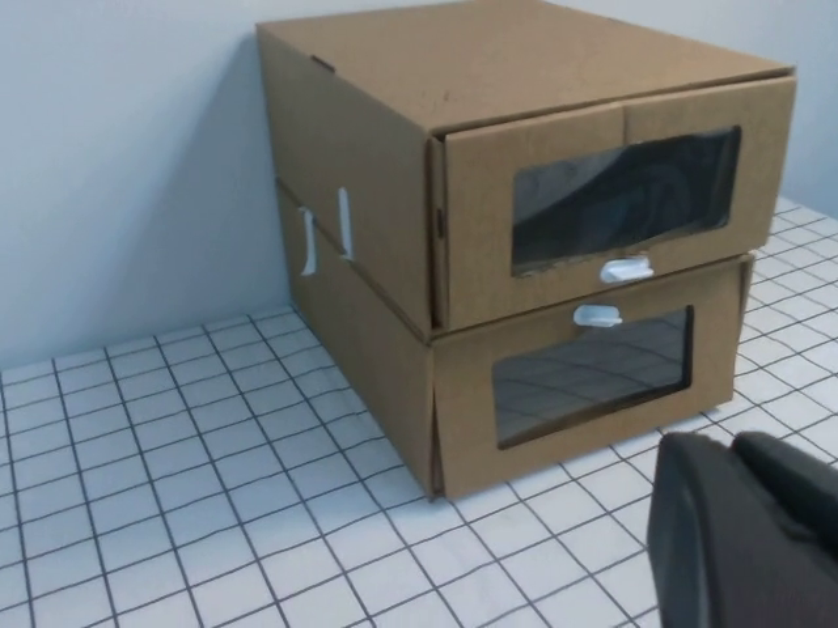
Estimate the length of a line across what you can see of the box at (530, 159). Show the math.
Real span ~ 41.7 cm
Edge pixels: (288, 187), (787, 131)
Apparent span = sqrt((787 - 288)**2 + (187 - 131)**2) = 502 px
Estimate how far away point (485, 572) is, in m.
0.535
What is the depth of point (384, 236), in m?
0.550
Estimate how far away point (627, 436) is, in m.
0.643
